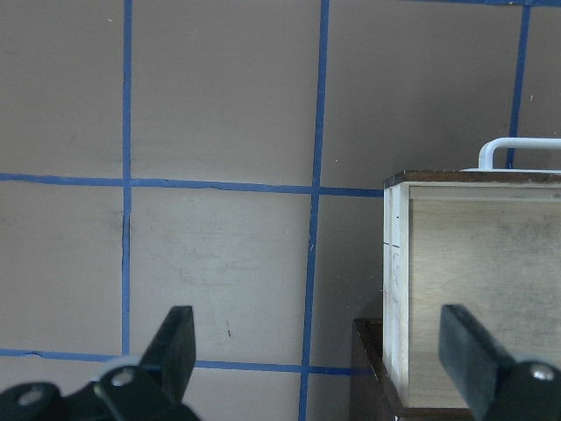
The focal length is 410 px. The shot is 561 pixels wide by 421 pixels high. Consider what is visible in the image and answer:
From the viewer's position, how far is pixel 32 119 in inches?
20.00

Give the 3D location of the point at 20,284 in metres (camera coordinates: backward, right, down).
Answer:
(-0.530, -0.347, 0.098)

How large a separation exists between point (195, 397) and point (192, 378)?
0.089ft

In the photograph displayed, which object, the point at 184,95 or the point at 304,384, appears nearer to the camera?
the point at 184,95

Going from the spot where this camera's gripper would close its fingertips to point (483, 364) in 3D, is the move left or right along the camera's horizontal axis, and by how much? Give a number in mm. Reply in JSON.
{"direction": "right", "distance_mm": 41}

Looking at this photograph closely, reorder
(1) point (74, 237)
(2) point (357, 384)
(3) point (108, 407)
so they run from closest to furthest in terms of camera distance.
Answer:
1. (3) point (108, 407)
2. (2) point (357, 384)
3. (1) point (74, 237)

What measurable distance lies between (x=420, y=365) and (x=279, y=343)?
0.635ft

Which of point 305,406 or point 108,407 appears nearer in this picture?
point 108,407

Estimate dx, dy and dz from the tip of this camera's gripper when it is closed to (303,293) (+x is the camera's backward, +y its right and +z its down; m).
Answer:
(-0.368, 0.009, 0.069)

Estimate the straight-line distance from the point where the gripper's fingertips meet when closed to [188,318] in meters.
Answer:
0.050

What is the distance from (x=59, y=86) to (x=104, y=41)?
0.079m

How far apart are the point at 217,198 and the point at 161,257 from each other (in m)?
0.105

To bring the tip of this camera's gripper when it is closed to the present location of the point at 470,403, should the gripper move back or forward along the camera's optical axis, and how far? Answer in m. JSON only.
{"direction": "back", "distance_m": 0.040}

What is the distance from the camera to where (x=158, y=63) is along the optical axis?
0.499 metres

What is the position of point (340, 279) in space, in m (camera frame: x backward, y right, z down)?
(-0.525, 0.068, 0.090)

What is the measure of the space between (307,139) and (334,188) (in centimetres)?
7.0

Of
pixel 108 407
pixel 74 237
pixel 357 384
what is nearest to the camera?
pixel 108 407

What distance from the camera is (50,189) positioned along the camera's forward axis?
51.7 centimetres

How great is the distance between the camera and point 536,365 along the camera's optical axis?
98 mm

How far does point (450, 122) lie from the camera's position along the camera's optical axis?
50.4cm

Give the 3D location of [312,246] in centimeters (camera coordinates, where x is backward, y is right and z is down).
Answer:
(-52.1, 3.2, 4.8)

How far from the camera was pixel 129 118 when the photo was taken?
50.7 cm

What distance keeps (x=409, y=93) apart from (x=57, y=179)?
1.481 ft

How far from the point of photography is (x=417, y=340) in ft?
1.322

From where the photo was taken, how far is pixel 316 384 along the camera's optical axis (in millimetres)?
539

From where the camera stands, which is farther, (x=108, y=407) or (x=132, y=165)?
(x=132, y=165)

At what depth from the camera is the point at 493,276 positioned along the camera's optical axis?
1.323ft
